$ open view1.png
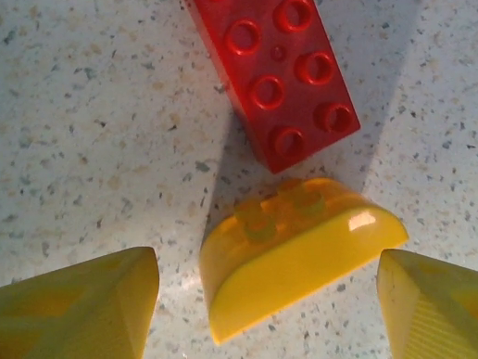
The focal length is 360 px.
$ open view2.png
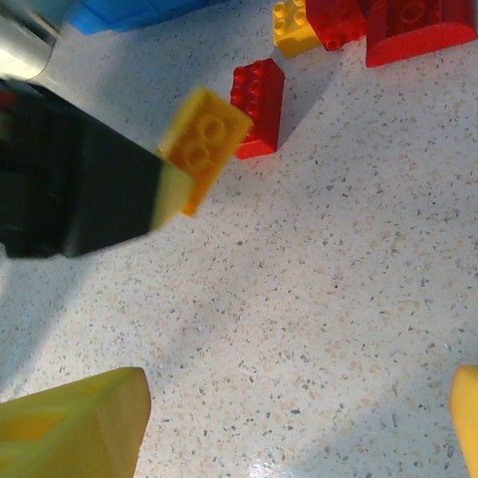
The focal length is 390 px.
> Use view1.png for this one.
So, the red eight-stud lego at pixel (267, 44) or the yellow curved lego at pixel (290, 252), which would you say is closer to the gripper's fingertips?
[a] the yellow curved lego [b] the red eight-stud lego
[a]
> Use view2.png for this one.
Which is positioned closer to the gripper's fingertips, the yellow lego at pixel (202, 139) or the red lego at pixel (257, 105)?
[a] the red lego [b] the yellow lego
[b]
